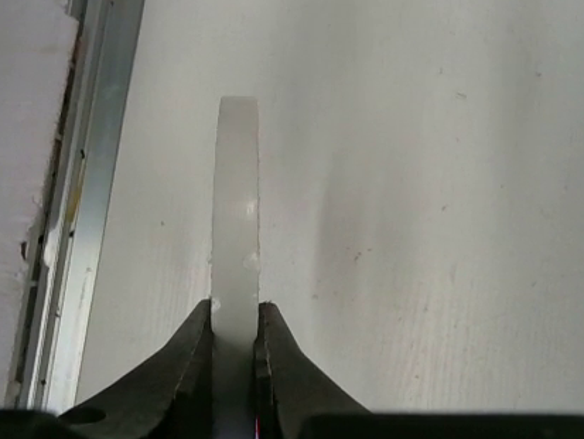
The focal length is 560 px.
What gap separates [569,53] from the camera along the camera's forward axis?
333 millimetres

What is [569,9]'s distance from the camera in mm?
337

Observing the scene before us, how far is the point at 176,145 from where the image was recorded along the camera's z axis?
344mm

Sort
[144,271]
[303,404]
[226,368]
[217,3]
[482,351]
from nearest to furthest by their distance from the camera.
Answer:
[303,404] < [226,368] < [482,351] < [144,271] < [217,3]

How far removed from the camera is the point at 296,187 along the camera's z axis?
333mm

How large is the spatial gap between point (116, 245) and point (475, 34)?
0.821ft

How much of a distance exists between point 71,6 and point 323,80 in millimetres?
177

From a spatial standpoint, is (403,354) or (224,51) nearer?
(403,354)

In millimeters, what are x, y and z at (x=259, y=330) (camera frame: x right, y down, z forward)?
(-7, 24, 118)

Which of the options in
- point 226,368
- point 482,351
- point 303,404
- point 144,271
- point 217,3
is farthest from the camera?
point 217,3

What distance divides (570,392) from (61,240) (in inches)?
12.23

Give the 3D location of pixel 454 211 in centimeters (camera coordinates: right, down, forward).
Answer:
(9.3, -0.4, 32.3)

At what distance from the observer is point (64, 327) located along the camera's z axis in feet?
1.092

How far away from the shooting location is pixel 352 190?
1.082ft

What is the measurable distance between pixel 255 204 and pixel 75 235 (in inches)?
10.30

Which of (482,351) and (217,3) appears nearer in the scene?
(482,351)

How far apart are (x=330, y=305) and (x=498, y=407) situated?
0.107 meters

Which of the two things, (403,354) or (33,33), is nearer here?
(403,354)

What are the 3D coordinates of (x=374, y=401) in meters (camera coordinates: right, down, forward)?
(0.046, 0.102, 0.308)

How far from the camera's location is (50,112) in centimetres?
35.3

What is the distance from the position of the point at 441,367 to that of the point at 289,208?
125mm

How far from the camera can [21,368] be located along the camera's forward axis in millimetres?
331

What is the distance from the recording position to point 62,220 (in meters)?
0.345
